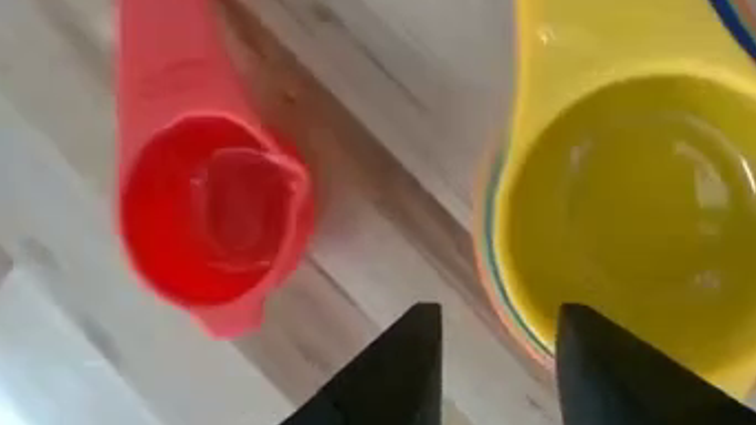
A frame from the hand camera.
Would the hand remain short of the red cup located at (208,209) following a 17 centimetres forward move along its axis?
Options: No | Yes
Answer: No
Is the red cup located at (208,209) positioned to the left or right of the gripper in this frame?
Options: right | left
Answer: left
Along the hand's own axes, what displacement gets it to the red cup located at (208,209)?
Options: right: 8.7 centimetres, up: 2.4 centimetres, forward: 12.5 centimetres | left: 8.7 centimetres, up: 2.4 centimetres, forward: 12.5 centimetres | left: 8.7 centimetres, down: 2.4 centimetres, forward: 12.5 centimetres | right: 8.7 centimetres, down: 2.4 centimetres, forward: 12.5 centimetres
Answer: left: 8.7 centimetres, down: 2.4 centimetres, forward: 12.5 centimetres
